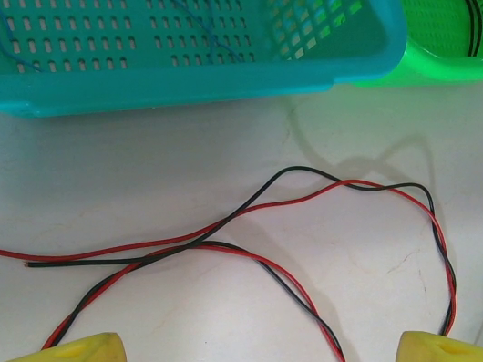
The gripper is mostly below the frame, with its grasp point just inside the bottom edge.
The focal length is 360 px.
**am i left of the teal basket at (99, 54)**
nope

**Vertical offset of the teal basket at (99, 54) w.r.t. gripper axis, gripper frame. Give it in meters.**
up 0.067 m

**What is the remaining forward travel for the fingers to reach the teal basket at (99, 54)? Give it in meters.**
0.196 m

